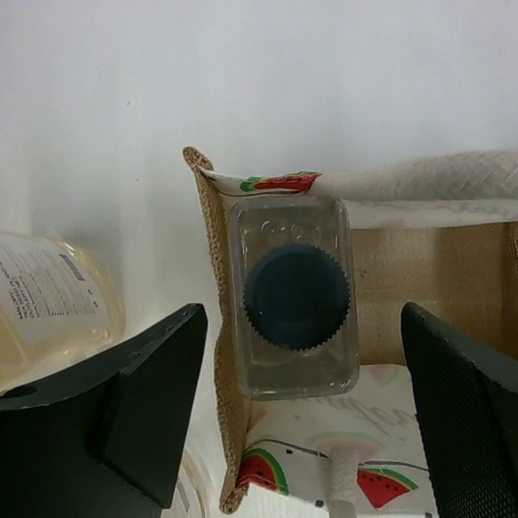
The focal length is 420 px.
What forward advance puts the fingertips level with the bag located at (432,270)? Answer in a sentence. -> Projected onto the approach axis, the distance from the fingertips to the bag located at (432,270) comes to 117 mm.
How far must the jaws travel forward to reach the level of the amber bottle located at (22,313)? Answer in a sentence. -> Counting only the direction the gripper points, the amber bottle located at (22,313) is ahead of the jaw tips by 21 mm.
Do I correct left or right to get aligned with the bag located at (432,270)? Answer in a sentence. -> With respect to the fingers, the bag located at (432,270) is located on the right.
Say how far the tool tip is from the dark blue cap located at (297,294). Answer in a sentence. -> The distance from the fingertips to the dark blue cap located at (297,294) is 14 mm.
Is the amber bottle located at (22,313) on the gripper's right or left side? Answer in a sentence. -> For alignment with the amber bottle located at (22,313), the direction of travel is left.
